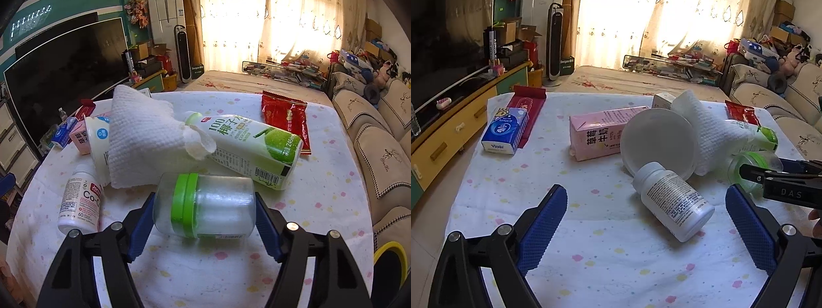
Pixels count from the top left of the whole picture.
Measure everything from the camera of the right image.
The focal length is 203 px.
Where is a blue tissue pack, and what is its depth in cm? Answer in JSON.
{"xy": [506, 130], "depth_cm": 23.1}
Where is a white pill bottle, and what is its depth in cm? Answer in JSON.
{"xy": [672, 201], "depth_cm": 17.5}
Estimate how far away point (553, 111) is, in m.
0.320
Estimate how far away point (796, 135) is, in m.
1.085
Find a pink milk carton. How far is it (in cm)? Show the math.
Position in the image: (597, 134)
Edges: (606, 110), (613, 154)
Size in the image = √((613 − 606)² + (154 − 110)²) = 45 px
Actual size ≈ 5.9 cm
Depth = focal length × actual size / size in the image = 203 × 5.9 / 45 = 26.6 cm
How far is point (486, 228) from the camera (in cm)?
14.3
